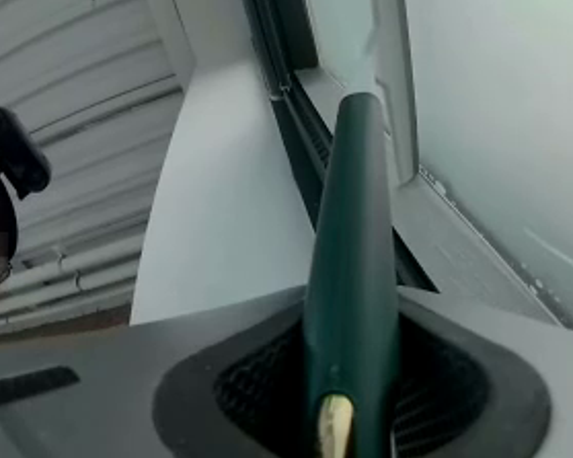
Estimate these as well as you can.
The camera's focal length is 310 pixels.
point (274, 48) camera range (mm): 466
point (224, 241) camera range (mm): 428
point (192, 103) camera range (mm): 824
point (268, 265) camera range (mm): 380
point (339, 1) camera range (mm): 305
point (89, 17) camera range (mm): 1164
